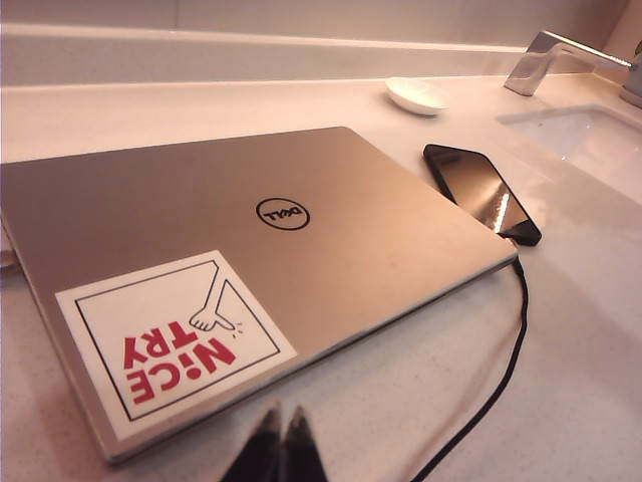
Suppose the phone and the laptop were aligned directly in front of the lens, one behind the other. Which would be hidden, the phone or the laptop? The phone
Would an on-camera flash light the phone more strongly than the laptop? No
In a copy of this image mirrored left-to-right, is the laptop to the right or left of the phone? Right
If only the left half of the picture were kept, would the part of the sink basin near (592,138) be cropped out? Yes
